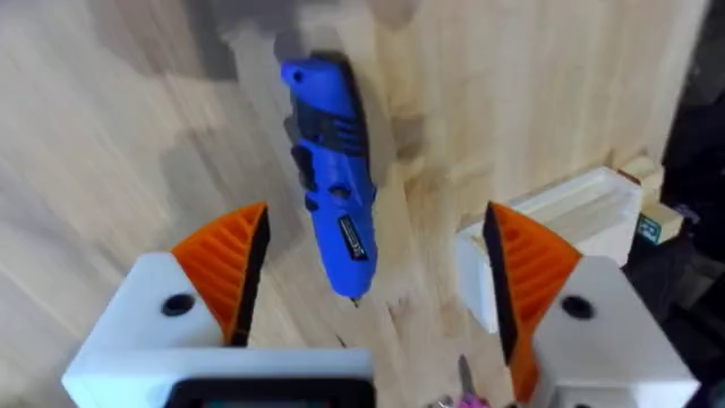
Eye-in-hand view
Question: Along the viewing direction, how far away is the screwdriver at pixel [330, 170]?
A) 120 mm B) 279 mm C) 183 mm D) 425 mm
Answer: B)

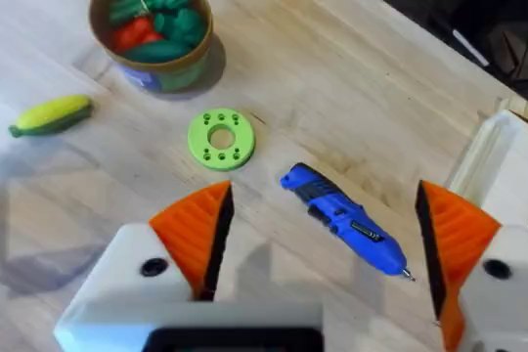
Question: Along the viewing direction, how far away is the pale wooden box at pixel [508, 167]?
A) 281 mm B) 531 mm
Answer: B)

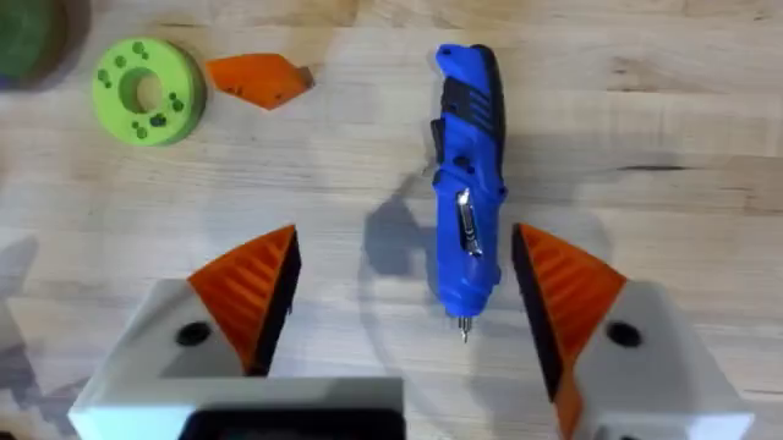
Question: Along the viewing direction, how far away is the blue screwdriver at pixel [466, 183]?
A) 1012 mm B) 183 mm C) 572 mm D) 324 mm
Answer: D)

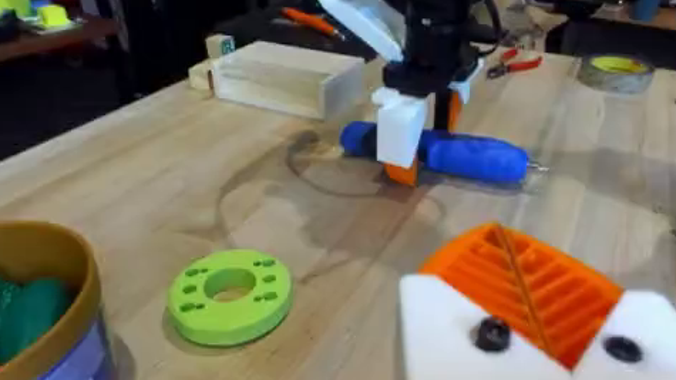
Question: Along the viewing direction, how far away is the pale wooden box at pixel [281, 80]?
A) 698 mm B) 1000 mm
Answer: A)

